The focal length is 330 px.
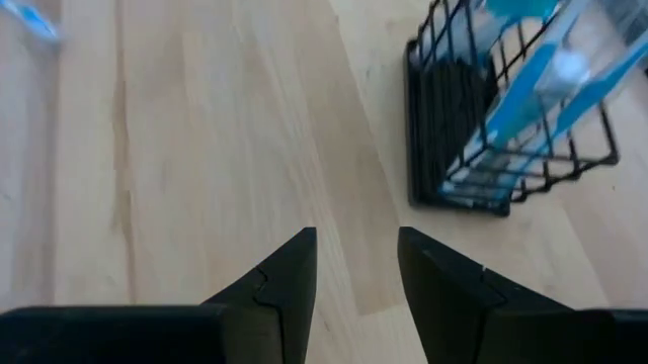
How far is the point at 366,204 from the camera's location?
9.72 inches

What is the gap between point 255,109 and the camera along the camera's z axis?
26.4 centimetres

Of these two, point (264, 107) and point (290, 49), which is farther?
point (290, 49)

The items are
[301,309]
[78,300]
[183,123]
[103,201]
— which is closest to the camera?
[301,309]

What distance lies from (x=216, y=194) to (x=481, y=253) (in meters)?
0.202

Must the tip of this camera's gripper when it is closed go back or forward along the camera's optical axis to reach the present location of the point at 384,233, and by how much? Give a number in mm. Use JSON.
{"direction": "forward", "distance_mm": 132}

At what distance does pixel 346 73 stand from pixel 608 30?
29.7 cm

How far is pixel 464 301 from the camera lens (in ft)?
0.210

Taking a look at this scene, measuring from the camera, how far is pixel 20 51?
25.7cm

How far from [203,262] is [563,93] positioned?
0.241 metres

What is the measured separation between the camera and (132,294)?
208 mm

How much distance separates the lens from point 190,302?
8.26 inches

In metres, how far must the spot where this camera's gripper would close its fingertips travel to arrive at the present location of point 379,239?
0.135

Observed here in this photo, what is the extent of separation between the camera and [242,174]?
244mm

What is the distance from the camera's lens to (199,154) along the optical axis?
0.246m

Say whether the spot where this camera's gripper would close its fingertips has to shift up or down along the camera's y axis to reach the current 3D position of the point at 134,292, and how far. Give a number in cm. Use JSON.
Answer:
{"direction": "down", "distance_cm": 5.2}

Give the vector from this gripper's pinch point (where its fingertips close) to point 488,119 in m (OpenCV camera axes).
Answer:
(0.079, -0.054, 0.070)

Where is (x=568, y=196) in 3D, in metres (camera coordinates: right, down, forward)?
(0.203, 0.011, 0.270)

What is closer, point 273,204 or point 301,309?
point 301,309

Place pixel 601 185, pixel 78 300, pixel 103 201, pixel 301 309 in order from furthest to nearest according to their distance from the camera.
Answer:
1. pixel 601 185
2. pixel 103 201
3. pixel 78 300
4. pixel 301 309

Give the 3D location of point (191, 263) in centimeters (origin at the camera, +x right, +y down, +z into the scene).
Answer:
(-9.0, 5.4, 21.8)

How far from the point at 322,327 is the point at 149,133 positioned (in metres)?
0.189

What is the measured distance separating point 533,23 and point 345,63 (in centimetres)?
21.0

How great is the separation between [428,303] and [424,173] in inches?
6.83

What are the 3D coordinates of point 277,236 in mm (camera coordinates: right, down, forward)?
(-34, 37, 231)

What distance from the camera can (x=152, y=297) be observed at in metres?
0.208
